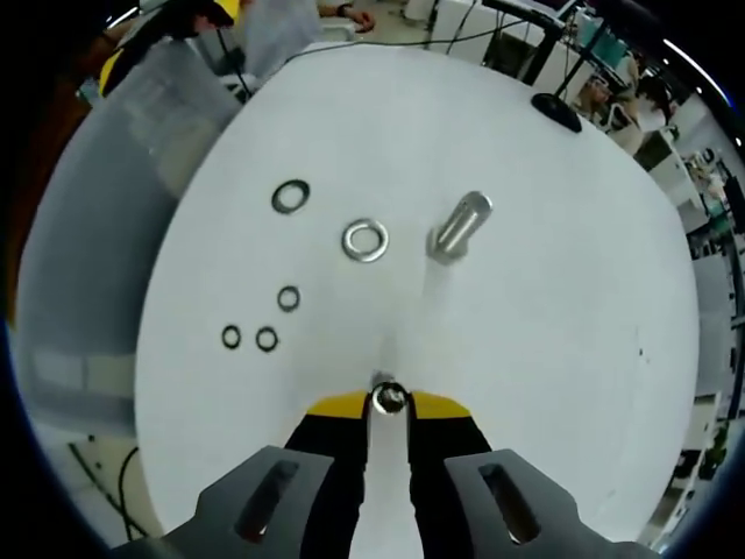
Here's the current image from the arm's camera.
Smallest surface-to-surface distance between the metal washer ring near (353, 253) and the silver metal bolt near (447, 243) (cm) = 3.1
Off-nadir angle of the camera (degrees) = 16
